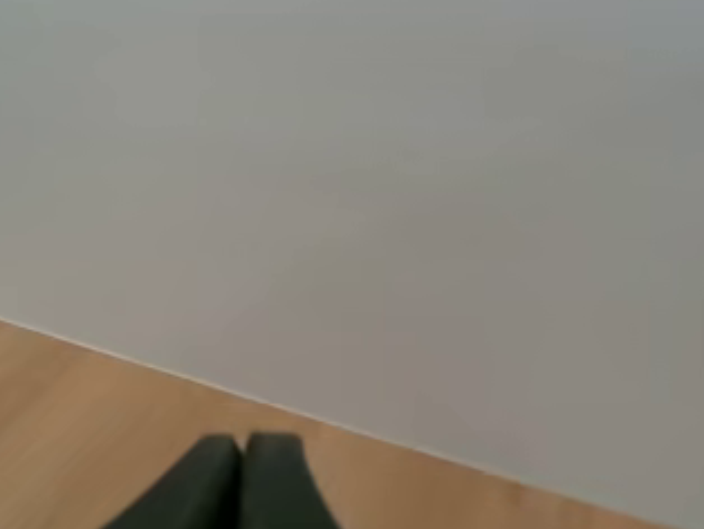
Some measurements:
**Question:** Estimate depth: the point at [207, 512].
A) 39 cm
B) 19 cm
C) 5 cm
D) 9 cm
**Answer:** D

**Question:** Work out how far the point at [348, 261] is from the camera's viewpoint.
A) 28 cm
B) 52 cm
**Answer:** B

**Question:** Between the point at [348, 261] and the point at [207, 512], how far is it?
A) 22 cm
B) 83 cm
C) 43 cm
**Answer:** C

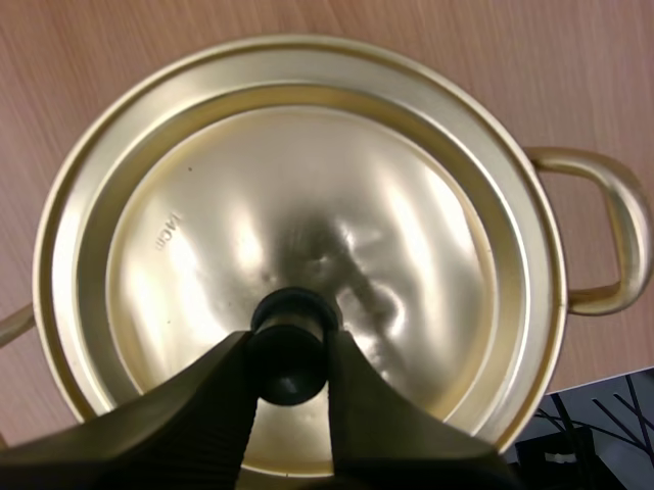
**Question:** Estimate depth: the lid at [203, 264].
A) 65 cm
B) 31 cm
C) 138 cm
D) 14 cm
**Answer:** D

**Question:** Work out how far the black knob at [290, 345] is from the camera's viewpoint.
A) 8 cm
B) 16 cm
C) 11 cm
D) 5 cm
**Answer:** C

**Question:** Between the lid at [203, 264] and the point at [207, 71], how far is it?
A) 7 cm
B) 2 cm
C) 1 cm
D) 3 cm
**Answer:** A

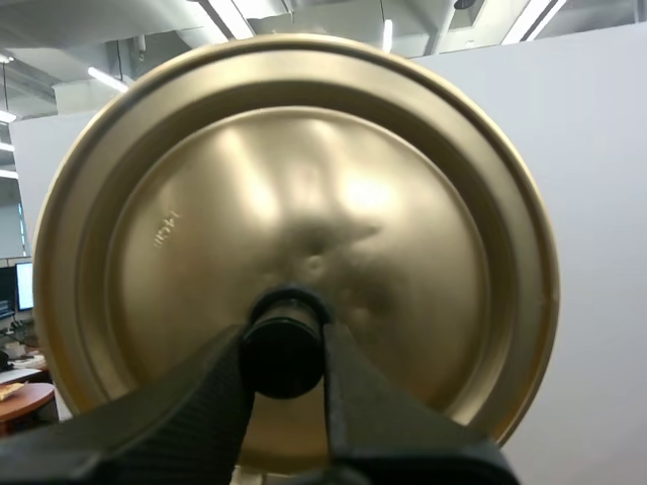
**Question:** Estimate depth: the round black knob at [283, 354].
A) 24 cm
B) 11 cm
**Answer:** B

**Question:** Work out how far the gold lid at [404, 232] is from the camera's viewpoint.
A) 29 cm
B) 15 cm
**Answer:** B

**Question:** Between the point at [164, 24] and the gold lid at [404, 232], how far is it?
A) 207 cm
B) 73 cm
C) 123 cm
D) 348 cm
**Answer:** D

